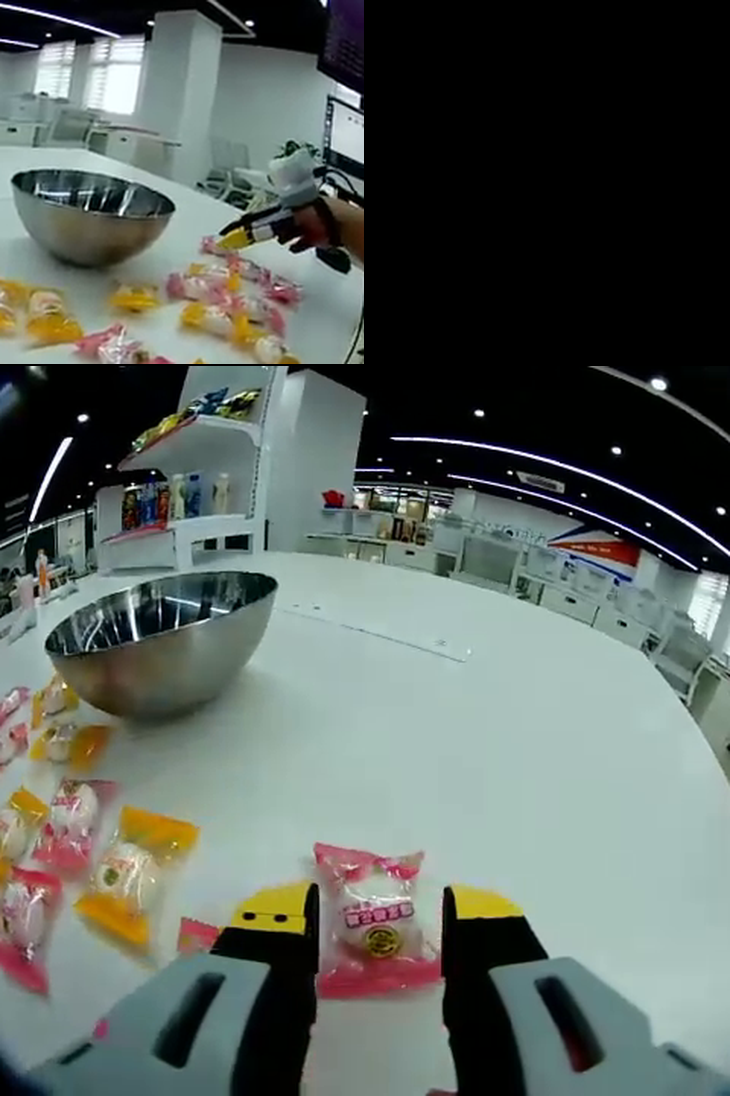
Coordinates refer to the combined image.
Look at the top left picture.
The point at (x=51, y=348) appears at a camera distance of 24 cm.
The point at (x=196, y=293) appears at a camera distance of 39 cm.
The point at (x=13, y=109) appears at a camera distance of 247 cm.
